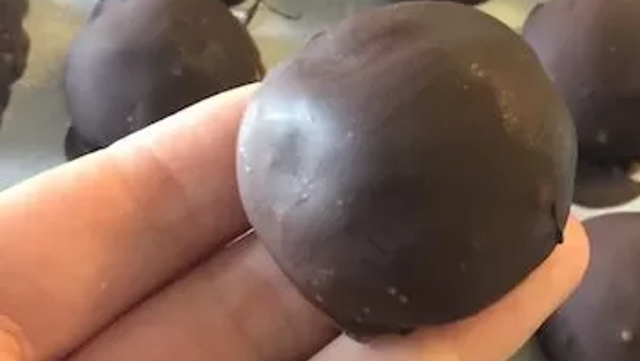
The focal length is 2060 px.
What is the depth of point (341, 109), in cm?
22.7
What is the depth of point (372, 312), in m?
0.234
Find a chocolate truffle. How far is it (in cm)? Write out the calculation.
Location: (407, 165)
Edges: (269, 249), (548, 82)
Apparent size = sqrt((548 - 269)**2 + (249 - 82)**2) = 325 px
Actual size ~ 3.6 cm
Depth = focal length * actual size / apparent size = 2060 * 3.6 / 325 = 22.8 cm
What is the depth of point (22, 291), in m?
0.249
